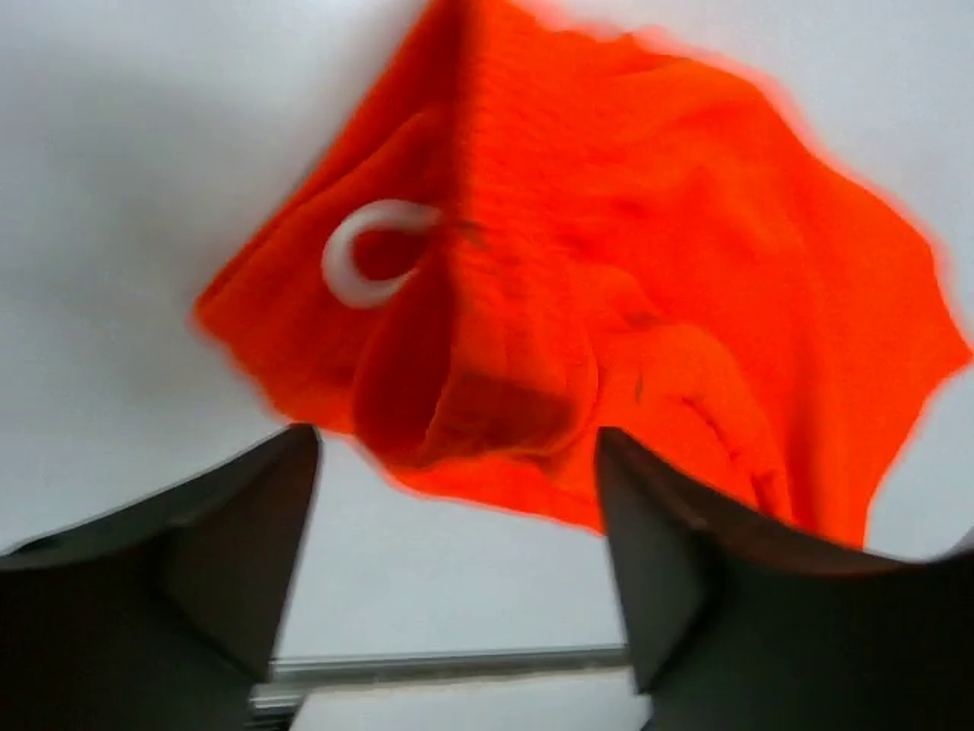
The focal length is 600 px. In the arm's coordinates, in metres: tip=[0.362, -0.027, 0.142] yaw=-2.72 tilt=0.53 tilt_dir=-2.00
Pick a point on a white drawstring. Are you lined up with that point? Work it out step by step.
White drawstring: at (359, 293)
Going straight down, the gripper lands at: (365, 300)
Offset right in the image ≈ -0.001 m
Offset up in the image ≈ 0.003 m
Image right, in the arm's axes = (cos(yaw), sin(yaw)) = (cos(-2.72), sin(-2.72)) = (-0.912, -0.409)
Image up, in the arm's axes = (-sin(yaw), cos(yaw)) = (0.409, -0.912)
Move = offset right × image right + offset up × image up = -0.001 × (-0.912, -0.409) + 0.003 × (0.409, -0.912) = (0.002, -0.002) m
Goal = tip + move = (0.362, -0.027) + (0.002, -0.002) = (0.364, -0.029) m
Length of the move = √(0.002² + (-0.002)²) = 0.003 m
Lined up (within 0.02 m)? 0.003 < 0.02, so yes
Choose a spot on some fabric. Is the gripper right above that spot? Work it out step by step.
Fabric: at (644, 262)
Going straight down, the gripper lands at: (365, 300)
Offset right in the image ≈ 0.132 m
Offset up in the image ≈ -0.008 m (measured in the arm's xy plane; from this camera angle, the point appears above the landing spot)
Image right, in the arm's axes = (cos(yaw), sin(yaw)) = (cos(-2.72), sin(-2.72)) = (-0.912, -0.409)
Image up, in the arm's axes = (-sin(yaw), cos(yaw)) = (0.409, -0.912)
Move = offset right × image right + offset up × image up = 0.132 × (-0.912, -0.409) + (-0.008) × (0.409, -0.912) = (-0.124, -0.047) m
Goal = tip + move = (0.362, -0.027) + (-0.124, -0.047) = (0.238, -0.074) m
Length of the move = √((-0.124)² + (-0.047)²) = 0.133 m
Lined up (within 0.02 m)? 0.133 ≥ 0.02, so no
